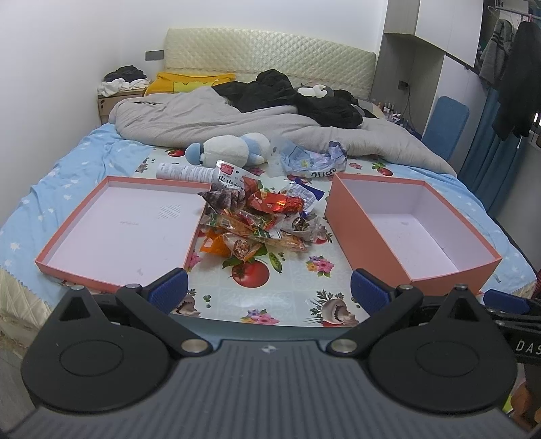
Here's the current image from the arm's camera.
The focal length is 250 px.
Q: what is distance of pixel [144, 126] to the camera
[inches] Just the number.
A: 34.9
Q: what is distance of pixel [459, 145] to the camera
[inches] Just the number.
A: 74.8
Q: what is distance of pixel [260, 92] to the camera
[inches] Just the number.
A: 44.2
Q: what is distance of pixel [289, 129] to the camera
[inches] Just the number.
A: 34.8
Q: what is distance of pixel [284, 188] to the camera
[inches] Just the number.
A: 25.6
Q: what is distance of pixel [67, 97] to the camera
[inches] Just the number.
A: 43.8
